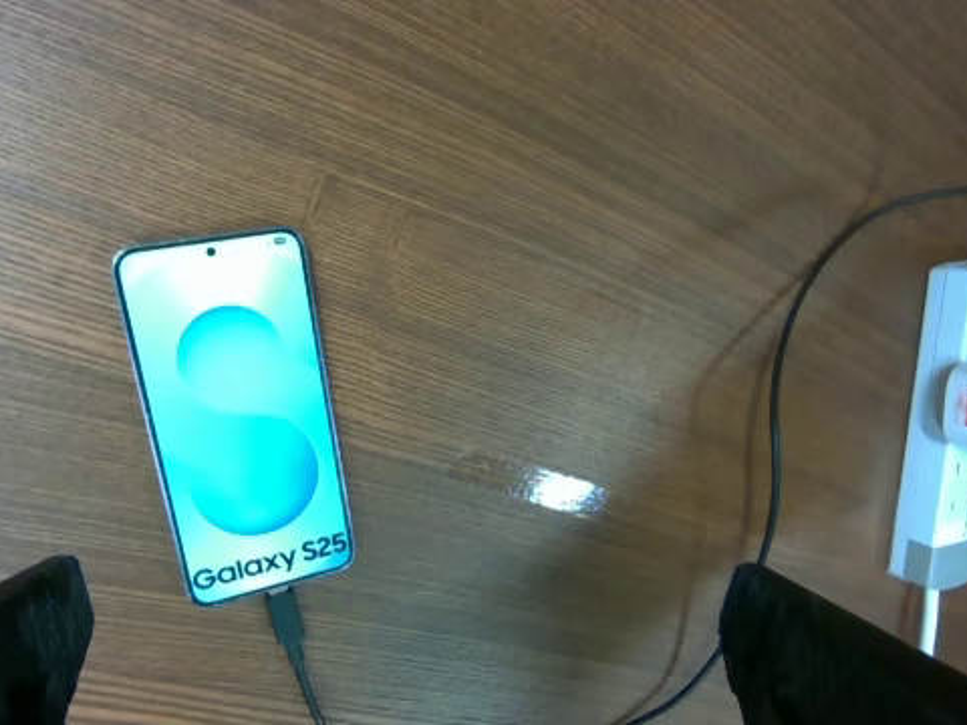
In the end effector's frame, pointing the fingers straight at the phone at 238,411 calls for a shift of 7.0 cm left and 5.8 cm down.
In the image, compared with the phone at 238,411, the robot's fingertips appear lower.
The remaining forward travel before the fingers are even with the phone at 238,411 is 15.1 cm.
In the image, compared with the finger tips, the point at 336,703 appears lower.
